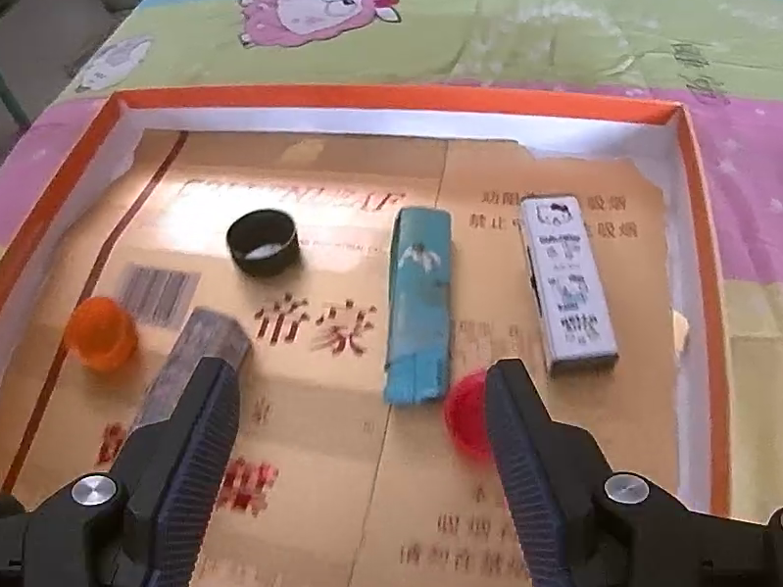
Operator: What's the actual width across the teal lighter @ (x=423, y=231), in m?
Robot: 0.022 metres.
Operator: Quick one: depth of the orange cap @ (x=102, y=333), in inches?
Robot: 9.1 inches.
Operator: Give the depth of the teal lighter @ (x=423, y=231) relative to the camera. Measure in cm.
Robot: 23.8 centimetres.
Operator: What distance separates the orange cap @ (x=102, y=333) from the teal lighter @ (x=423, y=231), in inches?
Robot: 5.5 inches.
